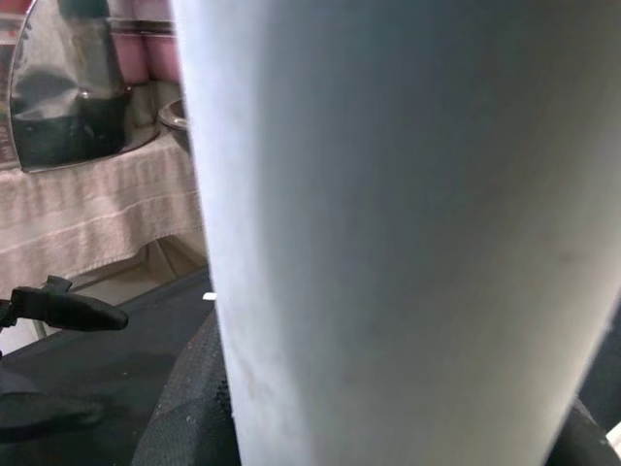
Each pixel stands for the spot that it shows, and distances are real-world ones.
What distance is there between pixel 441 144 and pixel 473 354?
28 mm

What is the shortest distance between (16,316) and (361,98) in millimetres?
318

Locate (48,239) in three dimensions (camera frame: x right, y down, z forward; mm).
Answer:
(-422, 17, 626)

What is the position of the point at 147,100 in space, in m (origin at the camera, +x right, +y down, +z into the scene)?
(-0.308, -0.241, 0.737)

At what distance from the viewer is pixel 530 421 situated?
60 mm

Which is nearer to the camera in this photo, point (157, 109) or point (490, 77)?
point (490, 77)

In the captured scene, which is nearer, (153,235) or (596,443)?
(596,443)

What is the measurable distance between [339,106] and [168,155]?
73.5 centimetres

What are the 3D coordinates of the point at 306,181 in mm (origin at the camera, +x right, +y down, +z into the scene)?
(-1, -5, 44)

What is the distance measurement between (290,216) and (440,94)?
2.1cm

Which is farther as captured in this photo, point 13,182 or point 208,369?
point 13,182

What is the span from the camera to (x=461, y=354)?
51mm

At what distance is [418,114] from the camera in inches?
1.56

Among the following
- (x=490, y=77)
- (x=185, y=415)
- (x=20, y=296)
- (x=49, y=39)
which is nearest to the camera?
(x=490, y=77)

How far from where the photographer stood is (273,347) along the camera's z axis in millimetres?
55

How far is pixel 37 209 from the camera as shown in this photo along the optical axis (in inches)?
23.68

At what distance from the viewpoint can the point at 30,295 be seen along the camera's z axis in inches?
10.66

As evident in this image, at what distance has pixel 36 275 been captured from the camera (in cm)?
63.4

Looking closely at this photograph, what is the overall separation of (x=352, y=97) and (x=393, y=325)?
27 millimetres

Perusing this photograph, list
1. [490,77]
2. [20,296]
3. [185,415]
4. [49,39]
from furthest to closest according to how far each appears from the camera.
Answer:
[49,39] > [20,296] > [185,415] > [490,77]

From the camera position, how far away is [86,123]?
0.620 m

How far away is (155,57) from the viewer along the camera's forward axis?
72.1 cm

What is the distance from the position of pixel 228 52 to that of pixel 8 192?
0.684 meters
